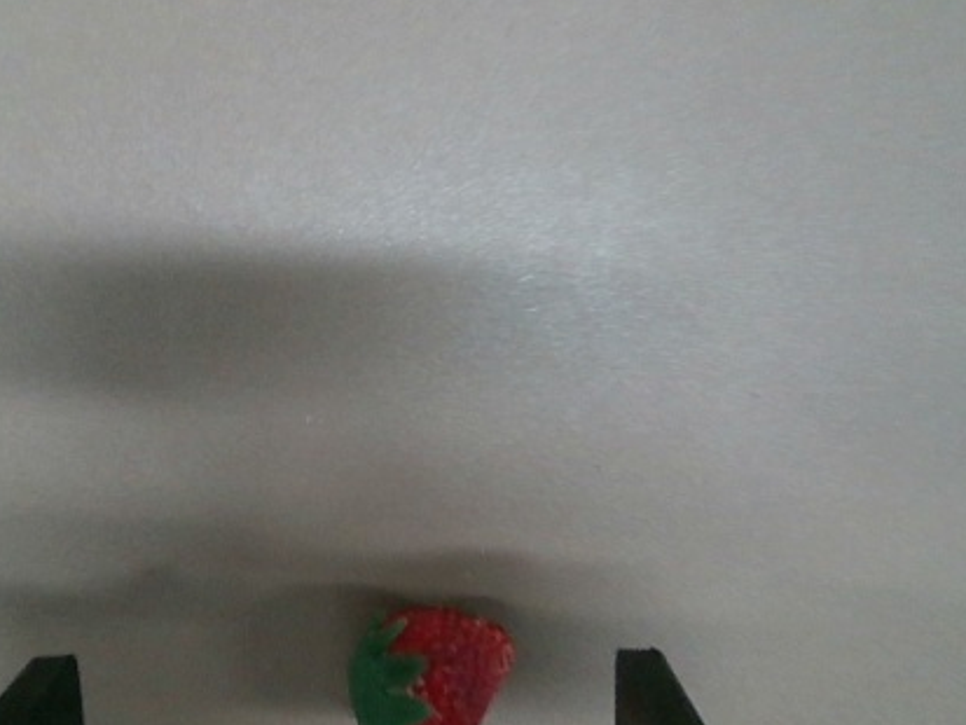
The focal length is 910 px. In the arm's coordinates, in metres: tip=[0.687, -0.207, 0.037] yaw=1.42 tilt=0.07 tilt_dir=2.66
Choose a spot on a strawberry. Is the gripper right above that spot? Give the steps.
Strawberry: pixel (429, 670)
Going straight down, the gripper lands at: (357, 594)
Error right in the image: about 0.015 m
Error up in the image: about -0.010 m
Image right, in the arm's axes = (cos(yaw), sin(yaw)) = (cos(1.42), sin(1.42)) = (0.150, 0.989)
Image up, in the arm's axes = (-sin(yaw), cos(yaw)) = (-0.989, 0.150)
Move = error right * image right + error up * image up = 0.015 * (0.150, 0.989) + (-0.010) * (-0.989, 0.150) = (0.012, 0.013) m
New position = tip + move = (0.687, -0.207) + (0.012, 0.013) = (0.699, -0.194) m
Length of the move = sqrt(0.012^2 + 0.013^2) = 0.018 m
Lined up (within 0.02 m)? 0.018 < 0.02, so yes
